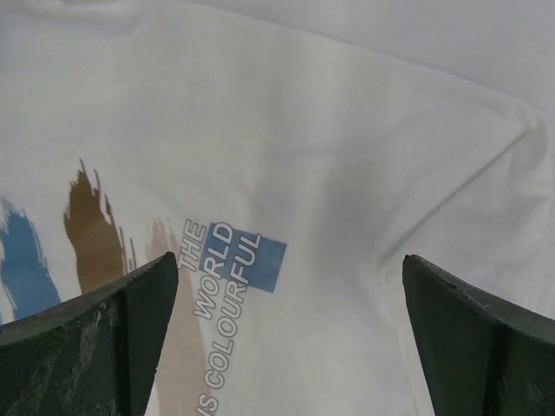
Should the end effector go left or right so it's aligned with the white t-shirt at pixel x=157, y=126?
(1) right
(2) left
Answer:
(2) left
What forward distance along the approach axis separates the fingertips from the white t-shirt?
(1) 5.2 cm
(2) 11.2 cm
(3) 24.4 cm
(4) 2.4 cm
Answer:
(2) 11.2 cm
